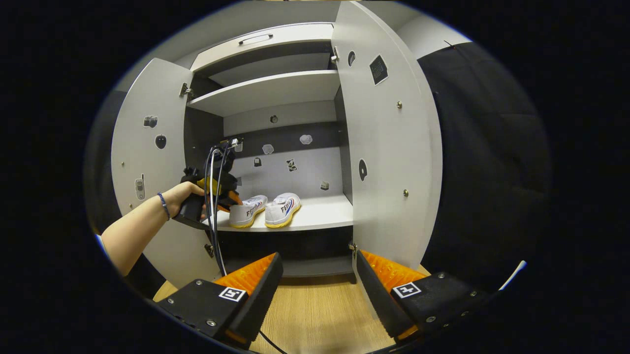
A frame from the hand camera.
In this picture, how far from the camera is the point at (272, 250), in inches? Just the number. 20
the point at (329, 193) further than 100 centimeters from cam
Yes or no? No.
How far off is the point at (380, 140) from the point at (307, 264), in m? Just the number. 0.44
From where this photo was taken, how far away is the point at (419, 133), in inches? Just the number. 4
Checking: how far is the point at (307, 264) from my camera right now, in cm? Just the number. 42
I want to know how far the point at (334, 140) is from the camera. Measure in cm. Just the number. 58
